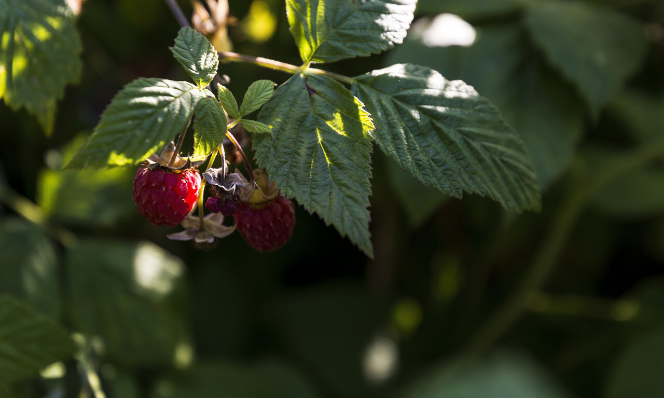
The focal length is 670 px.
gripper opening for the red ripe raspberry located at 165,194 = 1.8 centimeters
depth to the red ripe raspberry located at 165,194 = 18.4 centimeters
